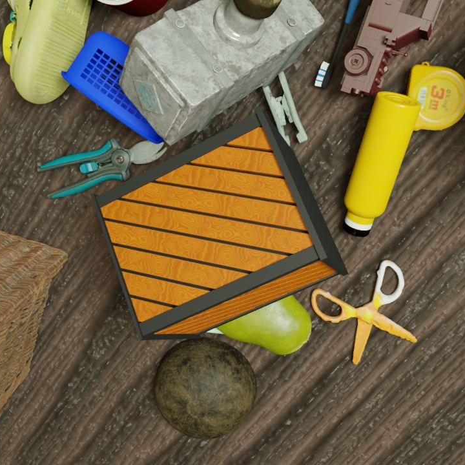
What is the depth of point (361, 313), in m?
0.645
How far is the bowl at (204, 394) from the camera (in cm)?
67.7
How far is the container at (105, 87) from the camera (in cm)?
58.8
